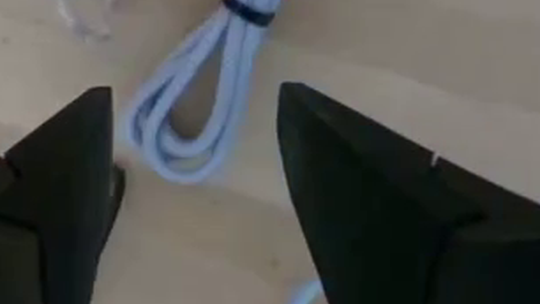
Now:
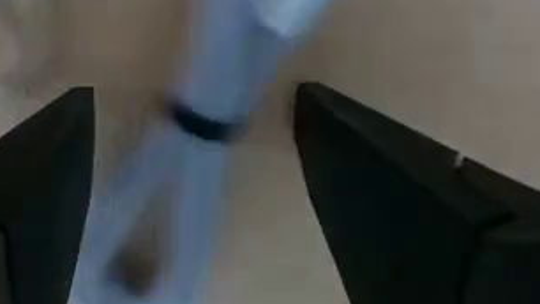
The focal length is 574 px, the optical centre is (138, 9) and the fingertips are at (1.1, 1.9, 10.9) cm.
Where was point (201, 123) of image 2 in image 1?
[245, 10]
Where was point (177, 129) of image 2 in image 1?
[229, 11]
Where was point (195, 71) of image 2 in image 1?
out of view
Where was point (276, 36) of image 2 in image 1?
out of view
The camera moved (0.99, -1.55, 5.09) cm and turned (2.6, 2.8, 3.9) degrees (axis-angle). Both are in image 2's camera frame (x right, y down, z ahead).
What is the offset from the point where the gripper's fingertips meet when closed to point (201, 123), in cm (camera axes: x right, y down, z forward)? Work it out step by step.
Same point in image 1: (245, 10)
Lens distortion: small
Without the rotation = (245, 10) rotated by (-2.6, -2.8, -3.9) degrees = (217, 30)
Disparity in y = 30 - 123 = -93 px
Pixels from centre = 30 - 9 = 21 px
Depth = (focal length × move down - pixels from centre × move ahead) / disparity = (574 × (-1.55) - 21 × 5.09) / (-93) = (-889.7 - 106.89) / (-93) = -996.59 / (-93) = 10.7 cm
Right of the camera = (x - centre x) × depth / focal length = (201 - 138) × 10.7 / 574 = 1.2 cm
Down from the camera = (y - centre y) × depth / focal length = (123 - 9) × 10.7 / 574 = 2.1 cm
From the fingertips = (right, down, depth) - fingertips = (1.2, 2.1, 10.7) - (1.1, 1.9, 10.9) = (0.1, 0.2, -0.2) cm
Between the fingers? yes
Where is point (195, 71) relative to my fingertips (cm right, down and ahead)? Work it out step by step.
Same point in image 1: out of view, so can't triangulate
Estimated depth ≈ 11.1 cm
Right of the camera = (x - centre x) × depth / focal length = (195 - 138) × 11.1 / 574 = 1.1 cm
Down from the camera = (y - centre y) × depth / focal length = (71 - 9) × 11.1 / 574 = 1.2 cm
From the fingertips = (right, down, depth) - fingertips = (1.1, 1.2, 11.1) - (1.1, 1.9, 10.9) = (0.0, -0.7, 0.2) cm
Between the fingers? yes
